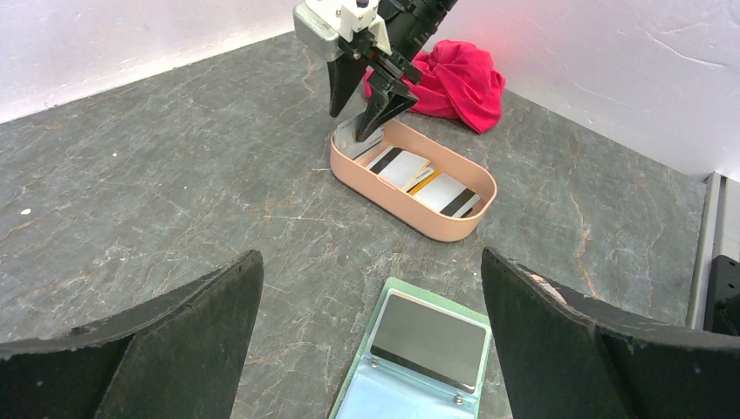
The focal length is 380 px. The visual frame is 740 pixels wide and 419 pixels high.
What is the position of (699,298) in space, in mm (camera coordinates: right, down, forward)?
(346, 94, 400)

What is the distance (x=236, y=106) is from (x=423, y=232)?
0.310 meters

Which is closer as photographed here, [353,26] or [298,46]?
[353,26]

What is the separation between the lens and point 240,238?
1.204ft

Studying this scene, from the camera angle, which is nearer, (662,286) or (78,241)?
(78,241)

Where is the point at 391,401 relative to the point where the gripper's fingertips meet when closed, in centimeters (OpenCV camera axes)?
(1.3, 12.4, 13.2)

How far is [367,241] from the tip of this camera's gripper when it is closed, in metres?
0.239

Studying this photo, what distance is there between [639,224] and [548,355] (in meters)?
0.476

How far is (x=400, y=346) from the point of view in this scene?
0.300 meters

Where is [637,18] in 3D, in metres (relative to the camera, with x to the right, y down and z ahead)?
(0.375, -0.275, 0.536)

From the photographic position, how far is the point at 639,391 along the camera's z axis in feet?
0.198

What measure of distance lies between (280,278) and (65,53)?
0.411 metres

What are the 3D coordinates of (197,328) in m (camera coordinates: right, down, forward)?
(-0.044, 0.029, 0.093)

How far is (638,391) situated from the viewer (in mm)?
61

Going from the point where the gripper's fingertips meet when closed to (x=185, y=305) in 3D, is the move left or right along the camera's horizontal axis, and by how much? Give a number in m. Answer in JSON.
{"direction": "left", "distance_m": 0.044}

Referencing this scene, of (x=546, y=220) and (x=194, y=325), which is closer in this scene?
(x=194, y=325)

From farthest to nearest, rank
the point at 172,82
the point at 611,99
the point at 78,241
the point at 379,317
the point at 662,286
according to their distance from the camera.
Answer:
the point at 611,99 > the point at 172,82 > the point at 662,286 > the point at 78,241 > the point at 379,317

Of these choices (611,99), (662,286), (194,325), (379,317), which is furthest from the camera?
(611,99)

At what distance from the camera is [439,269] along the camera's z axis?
377mm

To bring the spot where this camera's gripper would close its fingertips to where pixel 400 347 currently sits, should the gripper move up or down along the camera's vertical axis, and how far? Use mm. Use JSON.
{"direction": "down", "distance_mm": 91}

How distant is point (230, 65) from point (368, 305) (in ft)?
1.473

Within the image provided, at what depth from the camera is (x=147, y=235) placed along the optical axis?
0.353m

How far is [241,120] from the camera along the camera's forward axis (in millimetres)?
490

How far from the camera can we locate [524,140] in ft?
1.834

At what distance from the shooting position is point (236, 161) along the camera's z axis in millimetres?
438

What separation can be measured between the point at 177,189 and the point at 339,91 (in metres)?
0.201

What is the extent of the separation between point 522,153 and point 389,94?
27.1cm
